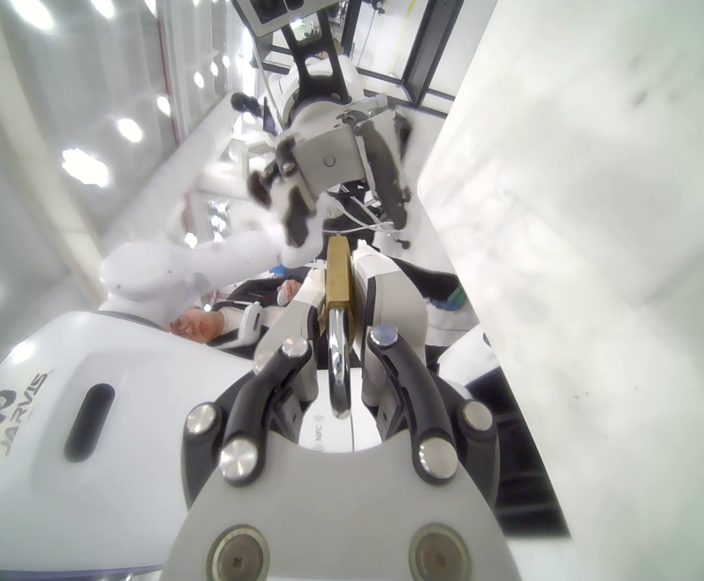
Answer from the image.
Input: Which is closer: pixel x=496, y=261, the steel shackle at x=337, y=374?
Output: The steel shackle at x=337, y=374 is nearer the lens.
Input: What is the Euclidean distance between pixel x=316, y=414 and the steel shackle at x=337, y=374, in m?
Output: Roughly 0.253 m in a straight line.
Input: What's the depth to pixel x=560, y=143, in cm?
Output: Its depth is about 24.2 cm.
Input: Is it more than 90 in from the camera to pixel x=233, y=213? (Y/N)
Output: Y
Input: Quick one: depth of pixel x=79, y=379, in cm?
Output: Its depth is about 23.4 cm.
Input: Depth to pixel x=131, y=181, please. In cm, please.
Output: 381.2 cm from the camera.
